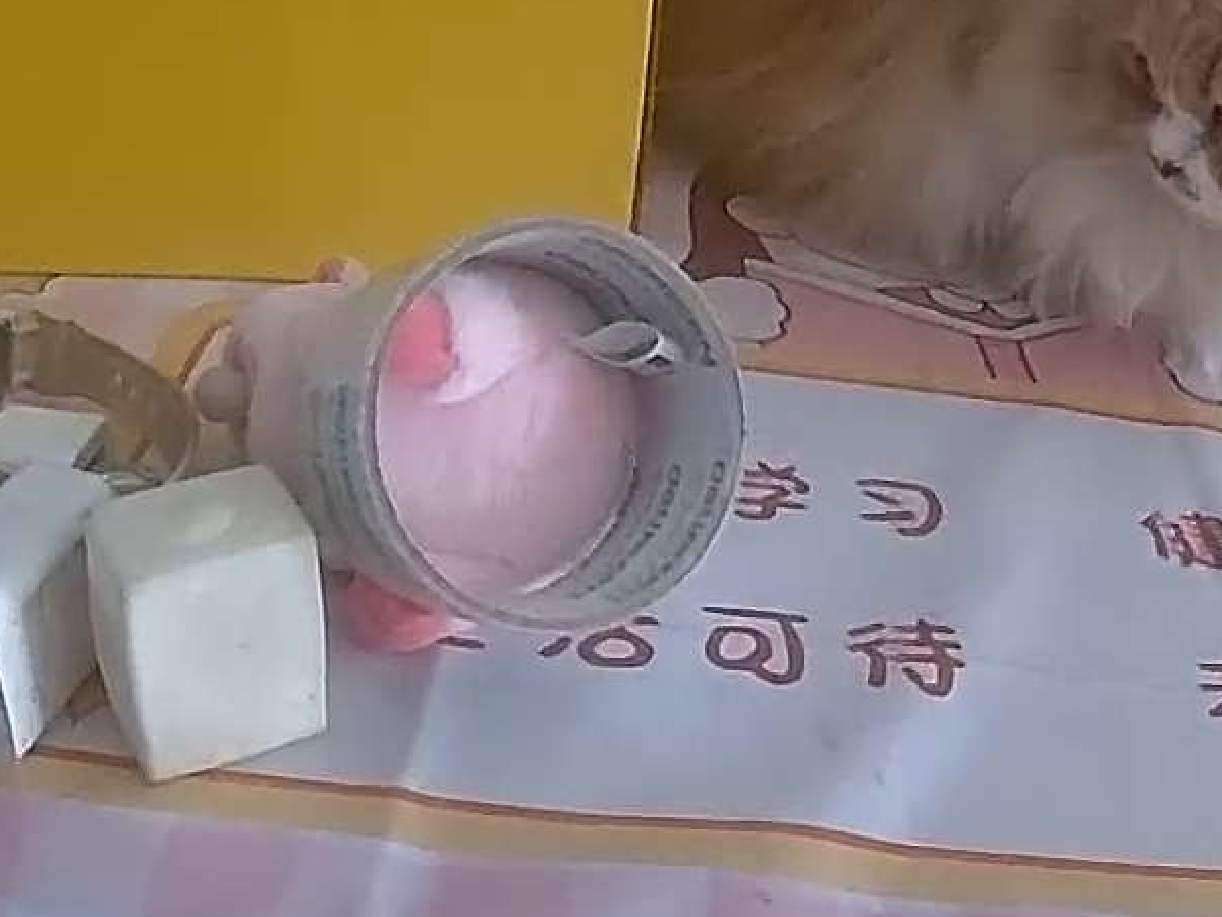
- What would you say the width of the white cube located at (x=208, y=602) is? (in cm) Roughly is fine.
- I'd say 4 centimetres.
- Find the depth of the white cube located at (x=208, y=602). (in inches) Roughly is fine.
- 11 inches, roughly.
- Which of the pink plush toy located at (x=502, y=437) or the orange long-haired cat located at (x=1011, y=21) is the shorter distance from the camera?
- The pink plush toy is closer to the camera.
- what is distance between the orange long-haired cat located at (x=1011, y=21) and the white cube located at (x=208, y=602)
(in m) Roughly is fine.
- I get 0.33 metres.
